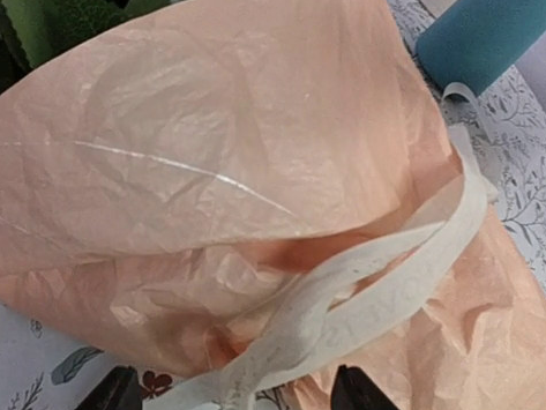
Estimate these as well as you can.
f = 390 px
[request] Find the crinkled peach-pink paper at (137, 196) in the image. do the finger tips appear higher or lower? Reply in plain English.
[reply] In the image, the finger tips appear lower than the crinkled peach-pink paper at (137, 196).
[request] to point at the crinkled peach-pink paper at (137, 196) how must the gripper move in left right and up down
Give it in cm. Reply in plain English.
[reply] That's 2.8 cm to the left and 3.7 cm up.
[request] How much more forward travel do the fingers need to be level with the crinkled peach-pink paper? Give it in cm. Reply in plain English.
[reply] 3.5 cm or so.
